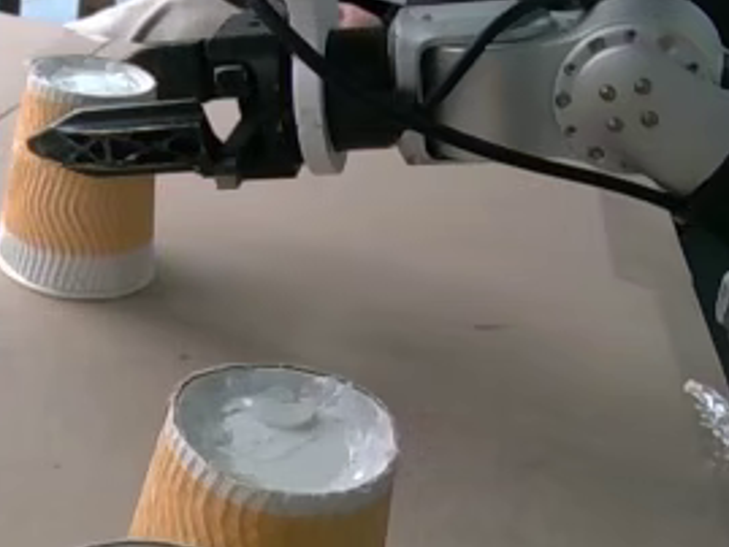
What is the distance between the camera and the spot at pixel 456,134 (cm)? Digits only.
38.3

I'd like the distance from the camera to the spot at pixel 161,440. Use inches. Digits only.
9.5

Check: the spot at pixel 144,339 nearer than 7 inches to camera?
no

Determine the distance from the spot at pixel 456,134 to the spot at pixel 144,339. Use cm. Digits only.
14.4

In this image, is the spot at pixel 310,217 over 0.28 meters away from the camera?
yes

